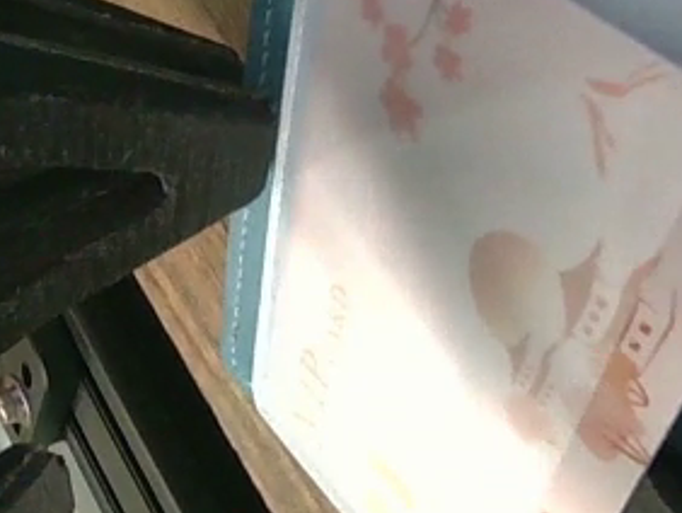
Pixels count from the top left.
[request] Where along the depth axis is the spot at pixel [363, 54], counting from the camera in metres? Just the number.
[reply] 0.098
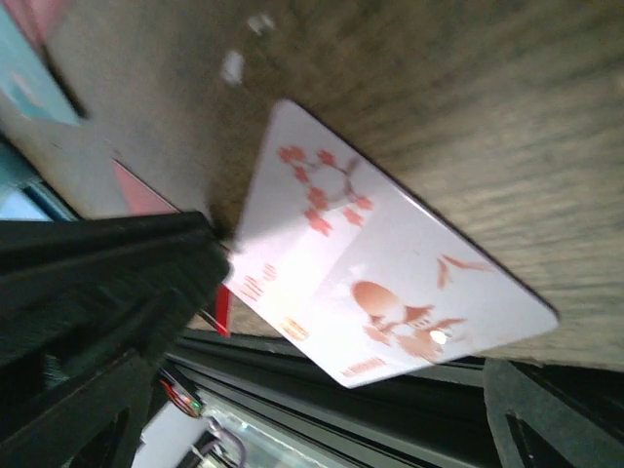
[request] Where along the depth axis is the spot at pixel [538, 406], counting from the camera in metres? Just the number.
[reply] 0.072
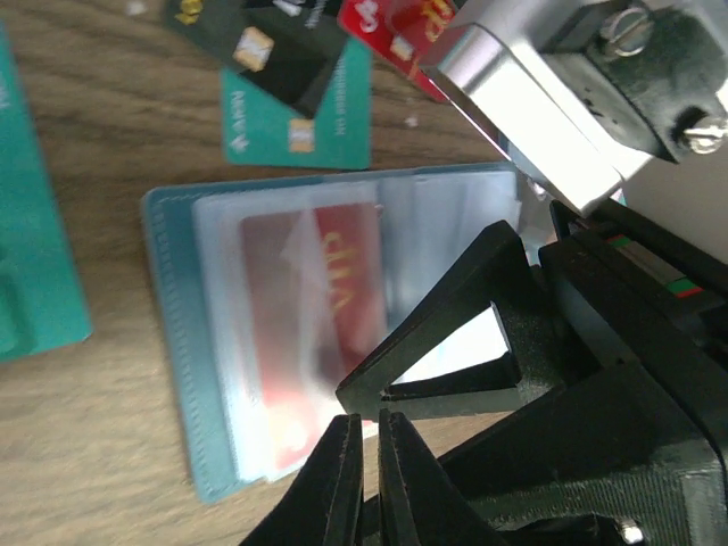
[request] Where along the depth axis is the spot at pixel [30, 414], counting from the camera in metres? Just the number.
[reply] 0.124
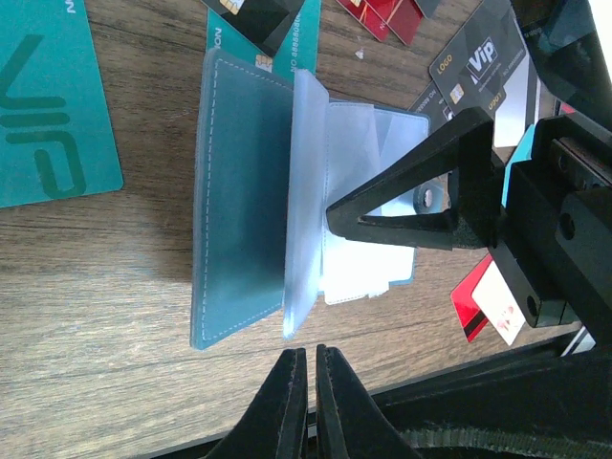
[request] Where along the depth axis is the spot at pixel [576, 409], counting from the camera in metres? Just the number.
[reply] 0.069
